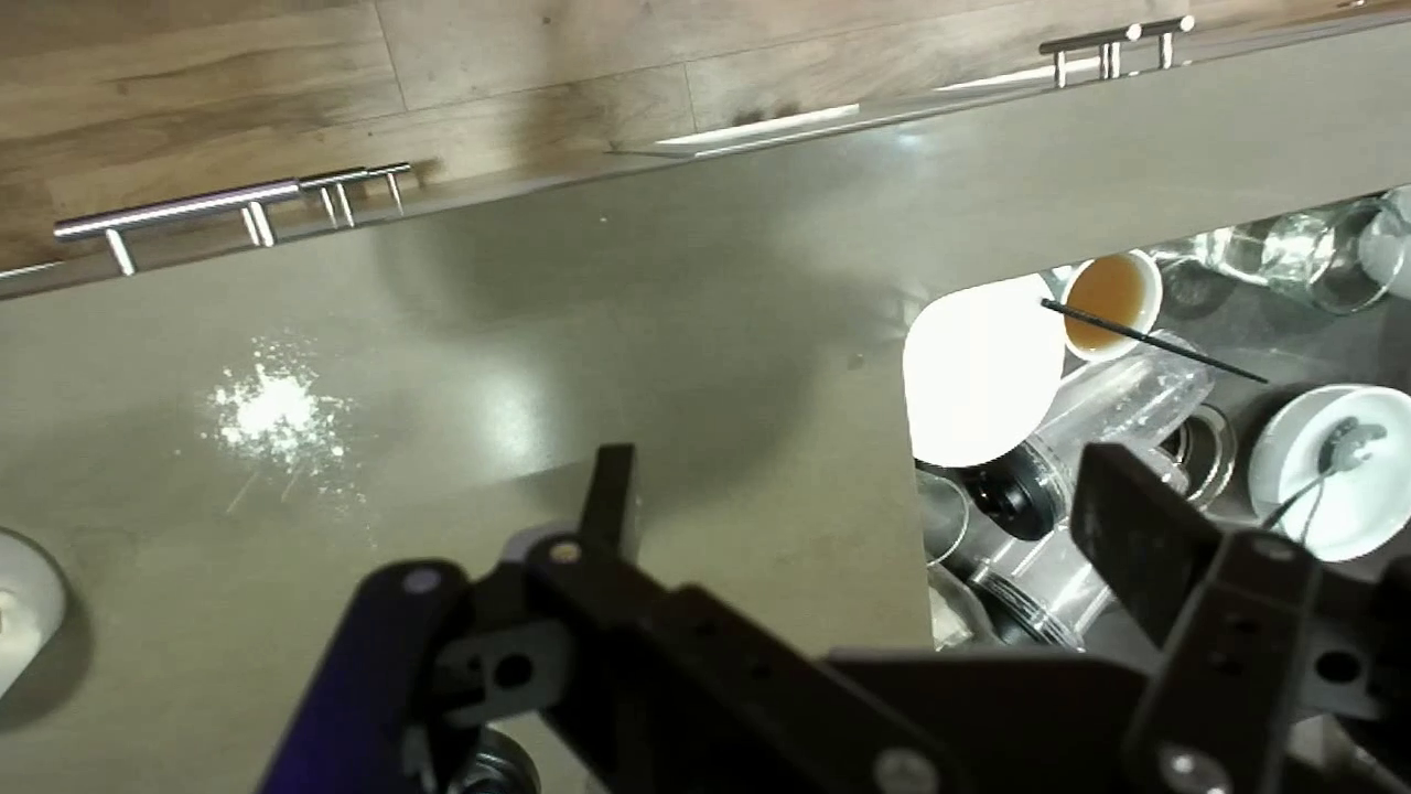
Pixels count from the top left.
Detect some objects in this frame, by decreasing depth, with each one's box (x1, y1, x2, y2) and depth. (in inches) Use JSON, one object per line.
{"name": "white bowl", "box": [1268, 387, 1411, 561], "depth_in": 29.5}
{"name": "white bowl", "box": [1248, 384, 1362, 516], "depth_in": 28.7}
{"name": "metal spoon", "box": [1260, 417, 1387, 544], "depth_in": 28.6}
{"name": "clear drinking glass", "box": [1148, 197, 1411, 315], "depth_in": 27.7}
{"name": "clear drinking glass", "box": [915, 469, 972, 562], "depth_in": 26.2}
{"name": "white cup", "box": [1046, 250, 1164, 362], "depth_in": 22.0}
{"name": "white plate", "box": [903, 275, 1066, 468], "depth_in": 21.5}
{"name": "white powder pile", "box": [209, 339, 346, 474], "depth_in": 15.0}

